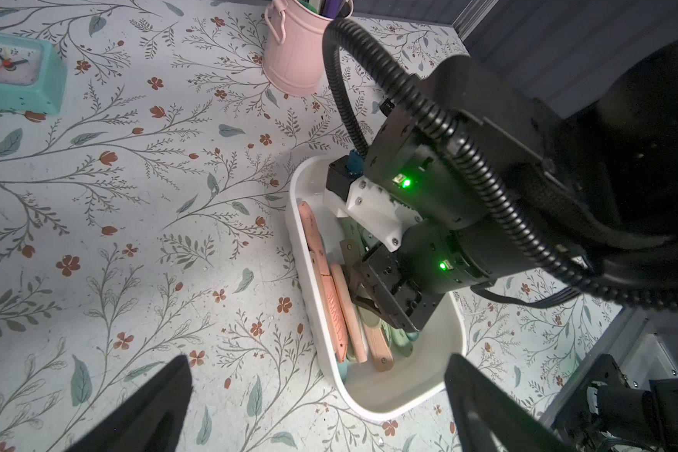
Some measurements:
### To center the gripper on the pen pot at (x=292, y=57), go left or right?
left

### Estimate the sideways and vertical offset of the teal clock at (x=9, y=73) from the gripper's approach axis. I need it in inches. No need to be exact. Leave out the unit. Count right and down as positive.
(-11, -4)

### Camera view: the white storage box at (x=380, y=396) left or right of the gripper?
right

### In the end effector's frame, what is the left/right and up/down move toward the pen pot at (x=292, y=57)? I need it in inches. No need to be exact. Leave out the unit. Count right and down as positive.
(-1, -4)

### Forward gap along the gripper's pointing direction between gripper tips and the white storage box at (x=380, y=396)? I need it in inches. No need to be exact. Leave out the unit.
4

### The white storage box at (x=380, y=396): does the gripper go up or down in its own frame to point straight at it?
down

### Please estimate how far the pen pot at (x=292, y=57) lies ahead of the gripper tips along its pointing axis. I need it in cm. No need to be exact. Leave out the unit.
33

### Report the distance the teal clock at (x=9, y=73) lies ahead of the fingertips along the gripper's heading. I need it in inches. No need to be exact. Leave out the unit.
8

